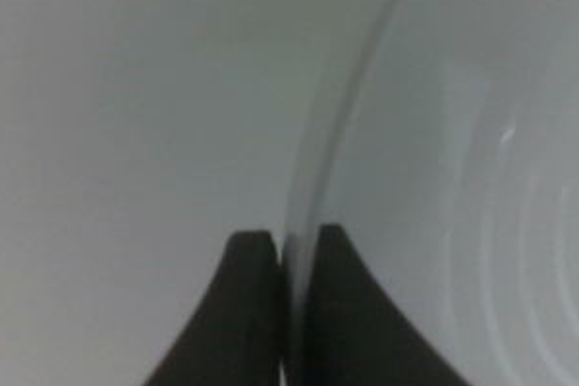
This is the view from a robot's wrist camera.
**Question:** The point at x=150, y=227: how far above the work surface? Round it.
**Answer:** Measured up from the work surface, the point at x=150, y=227 is at 0 centimetres.

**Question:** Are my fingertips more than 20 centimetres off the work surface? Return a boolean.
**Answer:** False

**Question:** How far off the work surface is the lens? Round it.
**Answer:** The lens's height over the work surface is 23 centimetres.

